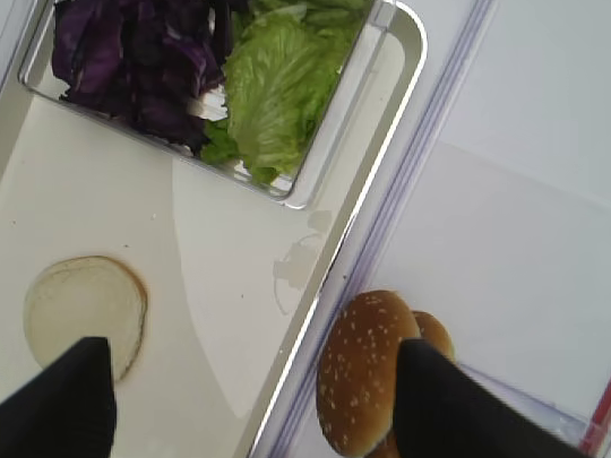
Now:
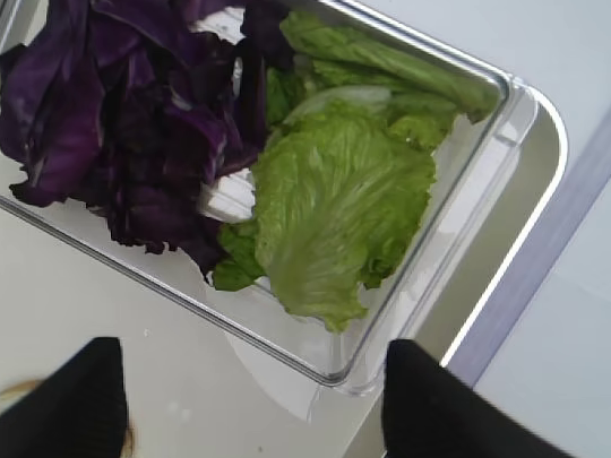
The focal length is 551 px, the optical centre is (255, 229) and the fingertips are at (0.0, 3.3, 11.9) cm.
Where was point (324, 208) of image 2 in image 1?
[268, 81]
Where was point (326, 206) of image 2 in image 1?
[270, 79]
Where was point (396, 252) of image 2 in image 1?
[320, 111]
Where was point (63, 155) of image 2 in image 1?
[96, 65]
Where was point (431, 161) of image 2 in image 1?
[339, 51]
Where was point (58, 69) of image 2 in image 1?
[93, 11]
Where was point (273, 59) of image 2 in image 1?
[234, 6]
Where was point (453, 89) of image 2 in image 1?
[345, 1]
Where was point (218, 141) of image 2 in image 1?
[200, 63]
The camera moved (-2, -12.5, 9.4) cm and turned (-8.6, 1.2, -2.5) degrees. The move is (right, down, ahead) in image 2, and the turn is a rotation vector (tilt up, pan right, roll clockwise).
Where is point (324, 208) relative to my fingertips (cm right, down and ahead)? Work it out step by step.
Match in image 1: (268, 81)
Lens distortion: small
With the camera's turn undone = (268, 81) rotated by (8.6, -1.2, 2.5) degrees = (265, -12)
Disparity in y = -12 - 208 = -220 px
Pixels from centre = -12 - 229 = -241 px
Depth = (focal length × move down - pixels from centre × move ahead) / disparity = (551 × (-12.5) - (-241) × 9.4) / (-220) = (-6887.5 - (-2265.4)) / (-220) = -4622.1 / (-220) = 21.0 cm
Right of the camera = (x - centre x) × depth / focal length = (324 - 255) × 21.0 / 551 = 2.6 cm
Down from the camera = (y - centre y) × depth / focal length = (208 - 229) × 21.0 / 551 = -0.8 cm
From the fingertips = (right, down, depth) - fingertips = (2.6, -0.8, 21.0) - (0.0, 3.3, 11.9) = (2.6, -4.1, 9.1) cm
Between the fingers? no
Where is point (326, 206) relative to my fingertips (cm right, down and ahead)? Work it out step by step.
Match in image 1: (270, 79)
Lens distortion: small
With the camera's turn undone = (270, 79) rotated by (8.6, -1.2, 2.5) degrees = (268, -14)
Disparity in y = -14 - 206 = -220 px
Pixels from centre = -14 - 229 = -243 px
Depth = (focal length × move down - pixels from centre × move ahead) / disparity = (551 × (-12.5) - (-243) × 9.4) / (-220) = (-6887.5 - (-2284.2)) / (-220) = -4603.3 / (-220) = 20.9 cm
Right of the camera = (x - centre x) × depth / focal length = (326 - 255) × 20.9 / 551 = 2.7 cm
Down from the camera = (y - centre y) × depth / focal length = (206 - 229) × 20.9 / 551 = -0.9 cm
From the fingertips = (right, down, depth) - fingertips = (2.7, -0.9, 20.9) - (0.0, 3.3, 11.9) = (2.7, -4.2, 9.0) cm
Between the fingers? no
